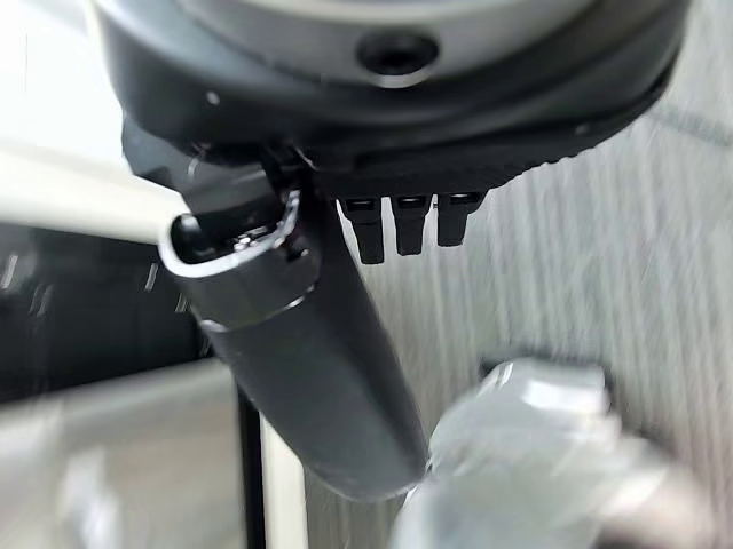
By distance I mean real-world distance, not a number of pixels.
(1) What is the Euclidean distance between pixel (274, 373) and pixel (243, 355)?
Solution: 0.9 cm.
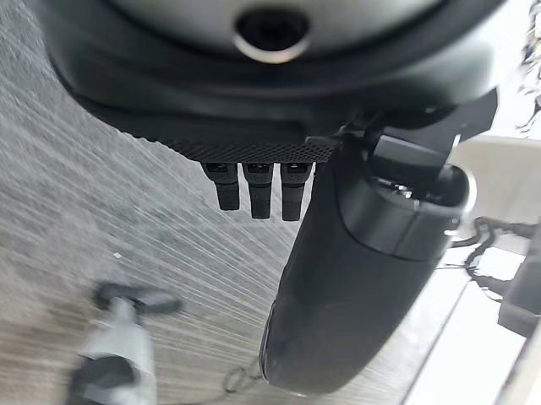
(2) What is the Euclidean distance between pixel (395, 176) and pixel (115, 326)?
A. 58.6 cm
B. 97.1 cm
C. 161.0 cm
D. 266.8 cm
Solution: A
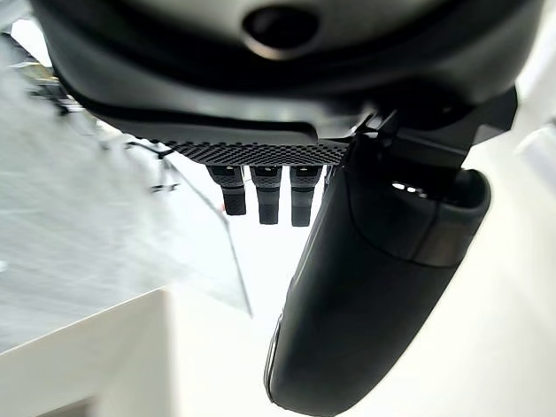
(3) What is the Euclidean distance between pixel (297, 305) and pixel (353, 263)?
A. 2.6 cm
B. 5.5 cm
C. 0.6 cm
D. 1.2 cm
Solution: A
